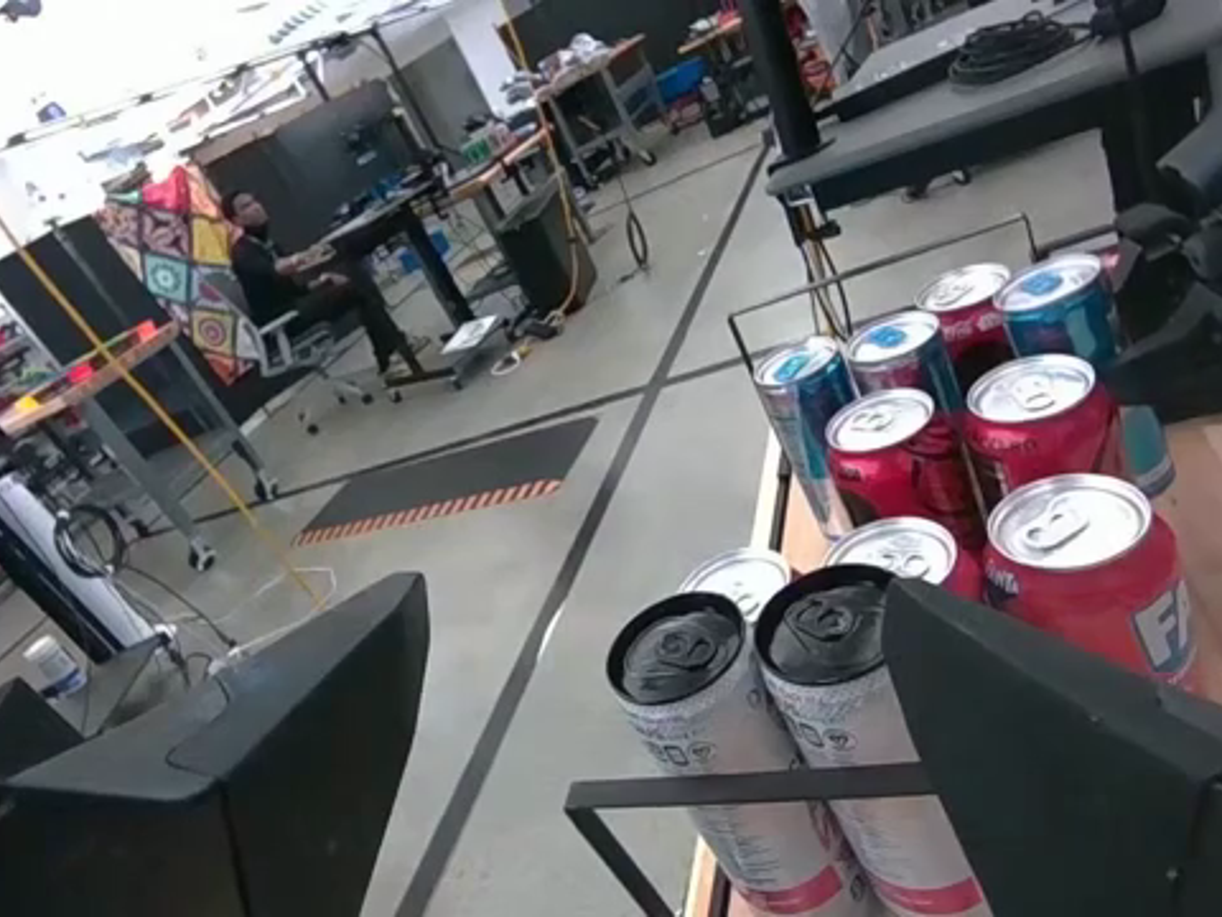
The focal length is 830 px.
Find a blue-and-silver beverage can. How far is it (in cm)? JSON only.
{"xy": [894, 347], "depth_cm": 45.4}
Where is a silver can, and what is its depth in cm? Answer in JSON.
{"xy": [681, 671], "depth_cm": 29.1}
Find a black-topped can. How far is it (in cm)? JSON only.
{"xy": [826, 676], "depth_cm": 25.7}
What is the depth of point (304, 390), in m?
5.96
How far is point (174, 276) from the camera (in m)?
5.32
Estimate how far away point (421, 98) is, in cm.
534.8
